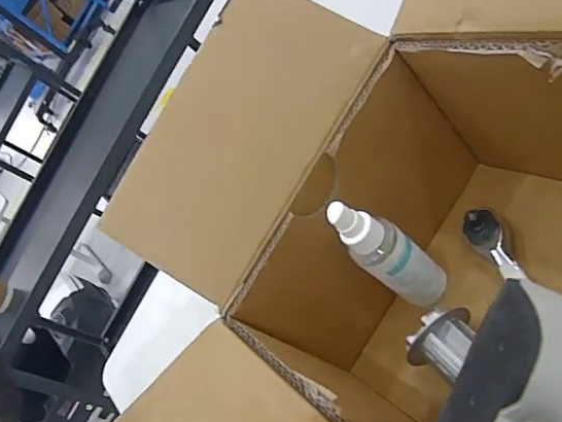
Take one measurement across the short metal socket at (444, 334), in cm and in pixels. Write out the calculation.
Real span ≈ 4.5 cm
Edge pixels: (429, 364), (457, 309)
Span in the image = √((457 - 429)² + (364 - 309)²) = 62 px
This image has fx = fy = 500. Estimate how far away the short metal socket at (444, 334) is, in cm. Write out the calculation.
Depth = focal length · real span / span in the image = 500 · 4.5 / 62 = 36.3 cm
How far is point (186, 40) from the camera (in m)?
0.830
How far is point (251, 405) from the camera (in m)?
0.294
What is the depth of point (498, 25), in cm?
27.8
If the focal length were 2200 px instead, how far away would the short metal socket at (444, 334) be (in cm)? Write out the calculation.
Depth = focal length · real span / span in the image = 2200 · 4.5 / 62 = 159.7 cm
